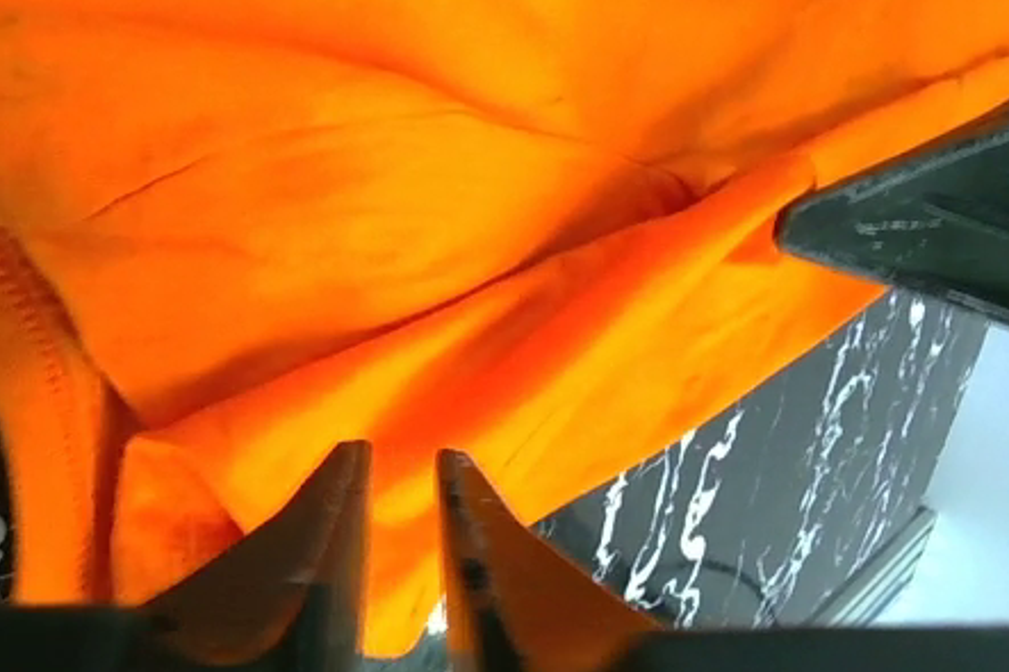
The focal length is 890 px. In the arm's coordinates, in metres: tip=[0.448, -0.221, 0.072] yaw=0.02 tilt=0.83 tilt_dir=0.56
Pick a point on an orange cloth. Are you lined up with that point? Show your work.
Orange cloth: pixel (276, 124)
Going straight down, the gripper lands at: (275, 382)
Error right in the image ≈ 0.001 m
Error up in the image ≈ 0.050 m
Image right, in the arm's axes = (cos(yaw), sin(yaw)) = (cos(0.02), sin(0.02)) = (1.000, 0.020)
Image up, in the arm's axes = (-sin(yaw), cos(yaw)) = (-0.020, 1.000)
Move = error right · image right + error up · image up = 0.001 · (1.000, 0.020) + 0.050 · (-0.020, 1.000) = (0.000, 0.050) m
Target = tip + move = (0.448, -0.221) + (0.000, 0.050) = (0.448, -0.171) m
Length of the move = √(0.000² + 0.050²) = 0.050 m
Lined up (within 0.02 m)? 0.050 ≥ 0.02, so no
